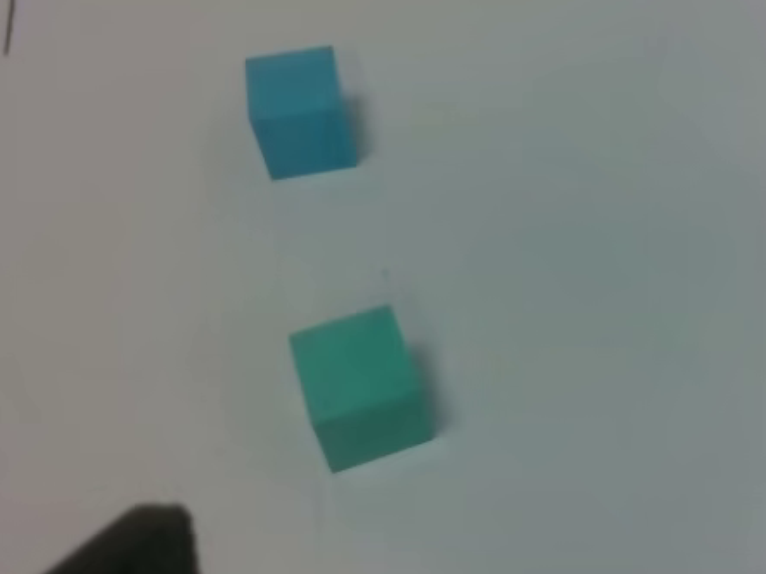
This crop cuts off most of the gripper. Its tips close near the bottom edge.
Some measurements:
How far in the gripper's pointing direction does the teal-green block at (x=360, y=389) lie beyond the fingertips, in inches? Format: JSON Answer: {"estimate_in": 8.3}
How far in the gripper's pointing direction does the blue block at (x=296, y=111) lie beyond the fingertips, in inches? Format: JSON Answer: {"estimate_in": 13.0}
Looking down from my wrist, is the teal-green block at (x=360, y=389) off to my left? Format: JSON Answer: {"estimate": true}
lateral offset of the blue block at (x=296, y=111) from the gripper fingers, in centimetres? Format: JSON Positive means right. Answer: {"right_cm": -8.6}
